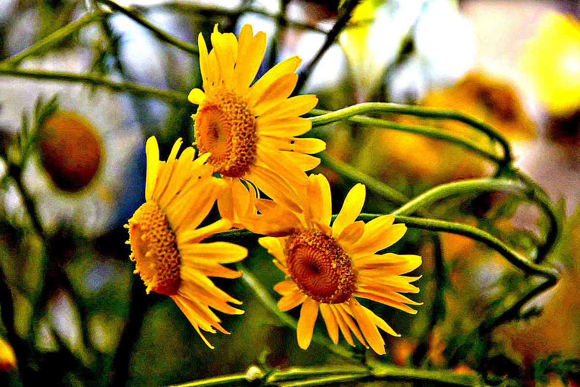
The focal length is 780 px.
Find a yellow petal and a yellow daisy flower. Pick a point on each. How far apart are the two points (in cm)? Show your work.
Yellow petal: at (215, 252), depth ~ 12.3 cm
Yellow daisy flower: at (182, 239), depth ~ 12.5 cm
Offset in the image plane ~ 0.6 cm
Depth offset = 12.5 - 12.3 = 0.2 cm
Total distance = sqrt(offset in the image plane**2 + depth offset**2) = sqrt(0.6**2 + 0.2**2) = 0.6 cm
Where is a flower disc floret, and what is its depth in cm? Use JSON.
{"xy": [154, 250], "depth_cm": 12.8}
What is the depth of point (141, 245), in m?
0.130
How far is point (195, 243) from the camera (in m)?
0.125
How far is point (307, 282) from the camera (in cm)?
13.1
